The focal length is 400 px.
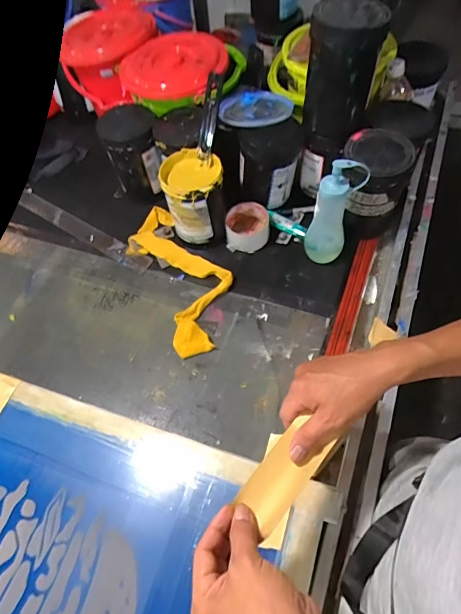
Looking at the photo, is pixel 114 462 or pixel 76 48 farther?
pixel 76 48

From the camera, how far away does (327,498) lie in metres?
0.490

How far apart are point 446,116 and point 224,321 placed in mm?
1751

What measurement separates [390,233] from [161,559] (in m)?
0.635

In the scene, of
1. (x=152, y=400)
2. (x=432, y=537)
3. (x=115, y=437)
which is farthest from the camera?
(x=152, y=400)

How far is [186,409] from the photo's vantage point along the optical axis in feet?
2.012

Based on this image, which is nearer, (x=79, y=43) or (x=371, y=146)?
(x=371, y=146)

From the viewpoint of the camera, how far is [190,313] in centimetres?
68.2

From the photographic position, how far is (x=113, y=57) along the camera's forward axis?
77.4 centimetres

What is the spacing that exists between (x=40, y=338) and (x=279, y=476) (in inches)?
19.14

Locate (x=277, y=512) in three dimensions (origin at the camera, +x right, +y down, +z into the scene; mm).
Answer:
(46, 201, 392)

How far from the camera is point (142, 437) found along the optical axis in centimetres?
55.5

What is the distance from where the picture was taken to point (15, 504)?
0.529 meters

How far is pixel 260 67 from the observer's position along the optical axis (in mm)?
849

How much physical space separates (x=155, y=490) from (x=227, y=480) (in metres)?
0.094

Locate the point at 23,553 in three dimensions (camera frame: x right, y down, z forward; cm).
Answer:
(-25.6, 30.5, 49.6)

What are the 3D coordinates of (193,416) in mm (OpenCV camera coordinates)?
(-56, 166, 607)

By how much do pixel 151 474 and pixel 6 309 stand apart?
1.383 ft

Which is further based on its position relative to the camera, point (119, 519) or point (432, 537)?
point (119, 519)

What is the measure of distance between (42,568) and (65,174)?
741 mm

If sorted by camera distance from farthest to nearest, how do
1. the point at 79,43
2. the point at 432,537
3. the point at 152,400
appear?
the point at 79,43, the point at 152,400, the point at 432,537

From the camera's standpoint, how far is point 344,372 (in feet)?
1.326

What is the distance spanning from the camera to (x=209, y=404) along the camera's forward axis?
617mm
